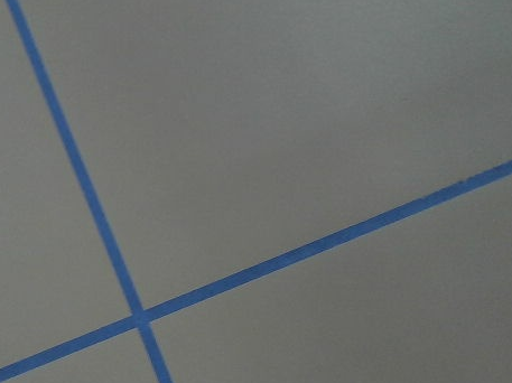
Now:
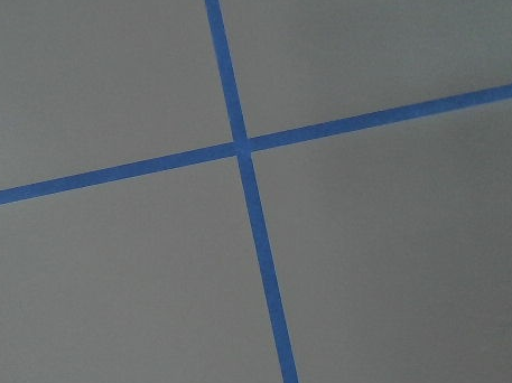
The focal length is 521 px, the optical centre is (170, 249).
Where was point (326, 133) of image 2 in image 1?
[213, 293]
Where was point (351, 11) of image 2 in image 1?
[214, 180]
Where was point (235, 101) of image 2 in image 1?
[128, 278]
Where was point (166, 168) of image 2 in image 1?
[76, 350]
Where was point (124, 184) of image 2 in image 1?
[41, 371]
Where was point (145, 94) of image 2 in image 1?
[47, 285]
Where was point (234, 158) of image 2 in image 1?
[135, 330]
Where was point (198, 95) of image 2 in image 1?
[95, 278]
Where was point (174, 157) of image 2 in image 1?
[82, 338]
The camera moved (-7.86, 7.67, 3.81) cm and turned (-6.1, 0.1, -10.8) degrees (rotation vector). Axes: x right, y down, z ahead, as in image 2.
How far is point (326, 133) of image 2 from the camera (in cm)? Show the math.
Same point in image 1: (213, 293)
Lens distortion: small
With the camera's turn undone = (213, 293) rotated by (6.1, -0.1, 10.8) degrees = (208, 245)
Disparity in x = 208 - 326 = -118 px
Pixels from centre = 208 - 170 = 38 px
Depth = (focal length · move right - pixels from centre · move ahead) / disparity = (521 · (-7.86) - 38 · 3.81) / (-118) = (-4095.06 - 144.78) / (-118) = -4239.84 / (-118) = 35.9 cm
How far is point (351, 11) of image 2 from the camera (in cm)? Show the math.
Same point in image 1: (214, 180)
Lens distortion: small
With the camera's turn undone = (214, 180) rotated by (6.1, -0.1, 10.8) degrees = (232, 133)
Disparity in y = 133 - 11 = 122 px
Pixels from centre = 133 - 249 = -116 px
Depth = (focal length · move down - pixels from centre · move ahead) / disparity = (521 · 7.67 - (-116) · 3.81) / 122 = (3996.07 - (-441.96)) / 122 = 4438.03 / 122 = 36.4 cm
